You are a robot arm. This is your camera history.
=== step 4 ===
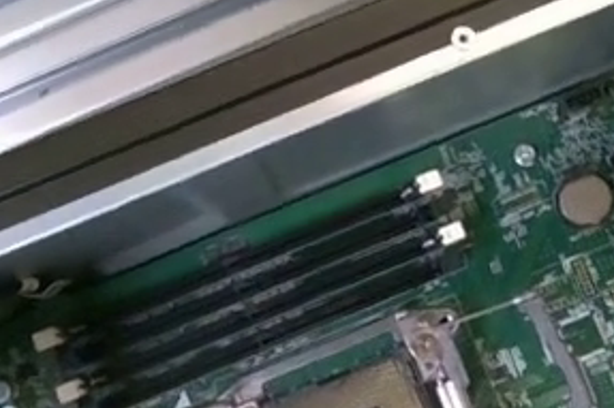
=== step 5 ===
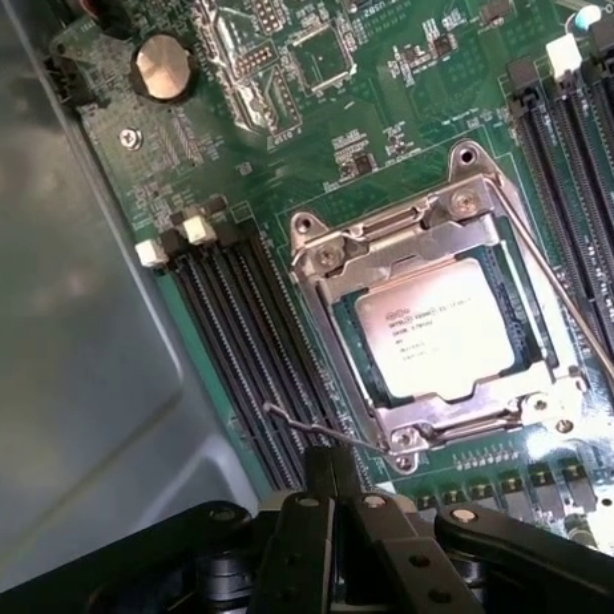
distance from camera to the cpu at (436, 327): 170 millimetres
